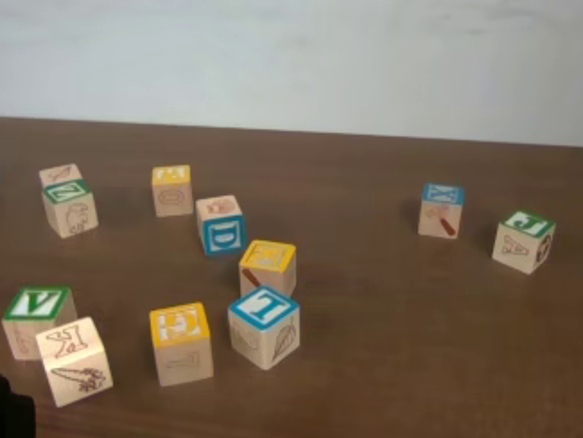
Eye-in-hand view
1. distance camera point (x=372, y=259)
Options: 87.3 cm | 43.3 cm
43.3 cm
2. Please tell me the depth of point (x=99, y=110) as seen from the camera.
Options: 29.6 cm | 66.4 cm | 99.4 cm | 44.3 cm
66.4 cm
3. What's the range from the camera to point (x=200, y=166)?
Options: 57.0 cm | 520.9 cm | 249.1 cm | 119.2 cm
57.0 cm
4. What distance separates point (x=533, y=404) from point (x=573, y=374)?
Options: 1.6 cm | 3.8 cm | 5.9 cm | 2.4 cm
3.8 cm
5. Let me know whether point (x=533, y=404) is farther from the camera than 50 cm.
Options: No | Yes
No
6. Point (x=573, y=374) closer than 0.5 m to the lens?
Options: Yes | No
Yes
